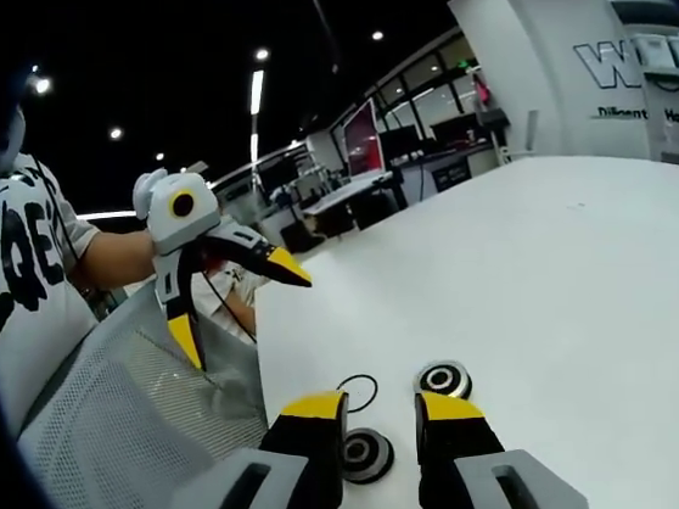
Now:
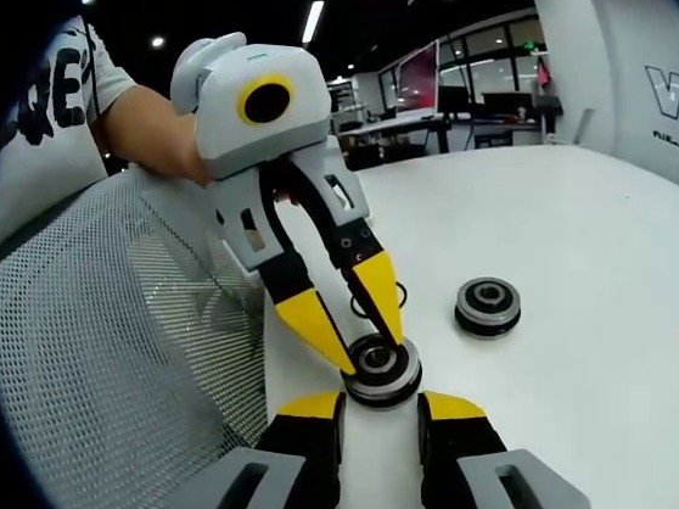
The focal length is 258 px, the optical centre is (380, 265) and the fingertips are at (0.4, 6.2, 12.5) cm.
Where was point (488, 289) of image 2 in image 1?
[439, 374]
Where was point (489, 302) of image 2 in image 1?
[441, 387]
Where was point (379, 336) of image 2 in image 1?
[354, 433]
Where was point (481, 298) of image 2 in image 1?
[433, 386]
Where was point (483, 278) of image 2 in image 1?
[437, 363]
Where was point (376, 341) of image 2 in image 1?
[353, 436]
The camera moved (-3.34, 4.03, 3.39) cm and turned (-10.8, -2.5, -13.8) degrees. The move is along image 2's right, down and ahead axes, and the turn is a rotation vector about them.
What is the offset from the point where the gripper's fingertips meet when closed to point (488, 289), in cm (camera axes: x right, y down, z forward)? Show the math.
Same point in image 1: (439, 374)
Lens distortion: small
Without the rotation = (439, 374) rotated by (10.8, 2.5, 13.8) degrees = (426, 333)
Disparity in x = 426 - 488 = -62 px
Pixels from centre = 426 - 380 = 46 px
Depth = (focal length · move right - pixels from centre · move ahead) / disparity = (258 · (-3.34) - 46 · 3.39) / (-62) = (-861.72 - 155.94) / (-62) = -1017.66 / (-62) = 16.4 cm
Right of the camera ≈ 7.4 cm
Down from the camera ≈ 1.6 cm
From the fingertips = (right, down, depth) - fingertips = (7.4, 1.6, 16.4) - (0.4, 6.2, 12.5) = (7.0, -4.6, 3.9) cm
Between the fingers? no
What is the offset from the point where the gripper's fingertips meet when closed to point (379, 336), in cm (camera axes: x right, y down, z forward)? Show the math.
Same point in image 1: (354, 433)
Lens distortion: too large to triangulate
Estimated depth ≈ 13.8 cm
Right of the camera = (x - centre x) · depth / focal length = (379 - 380) · 13.8 / 258 = -0.1 cm
Down from the camera = (y - centre y) · depth / focal length = (336 - 265) · 13.8 / 258 = 3.8 cm
From the fingertips = (right, down, depth) - fingertips = (-0.1, 3.8, 13.8) - (0.4, 6.2, 12.5) = (-0.5, -2.4, 1.3) cm
Between the fingers? no
